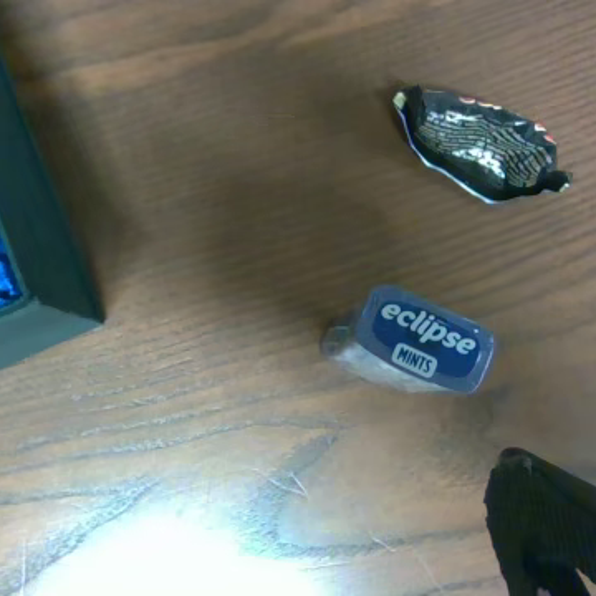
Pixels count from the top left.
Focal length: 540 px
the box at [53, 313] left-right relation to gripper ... Left.
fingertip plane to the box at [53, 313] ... 9.4 cm.
